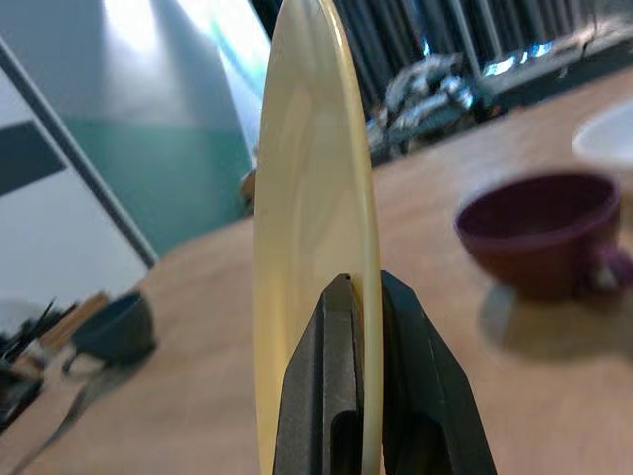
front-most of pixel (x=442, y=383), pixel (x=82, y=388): pixel (x=442, y=383)
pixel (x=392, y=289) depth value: 8.6 cm
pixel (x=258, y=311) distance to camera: 20.9 cm
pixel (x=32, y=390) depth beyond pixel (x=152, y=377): 11.7 cm
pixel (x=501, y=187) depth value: 27.4 cm
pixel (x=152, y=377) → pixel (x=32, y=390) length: 24.1 cm
